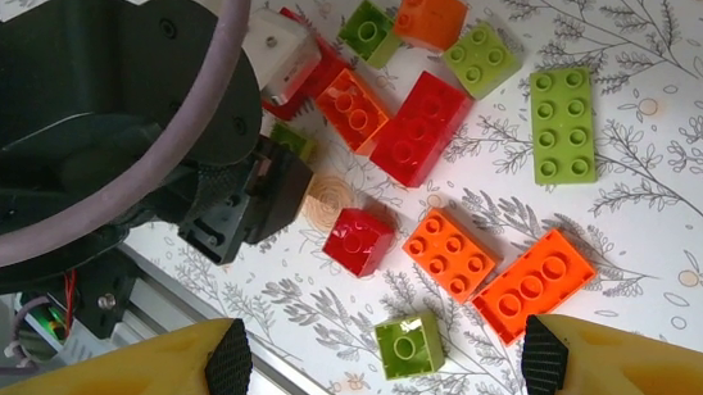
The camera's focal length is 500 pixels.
Operator: If you walked around to the far side and faced the camera, would the small green lego @ (409, 343) be on your right or left relative to the orange oblong lego @ (534, 285)? Format: JSON
Robot: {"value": "right"}
Operator: Is the pixel column number of the orange oblong lego @ (534, 285) lower than that of the image's centre column? Format: JSON
Robot: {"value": "no"}
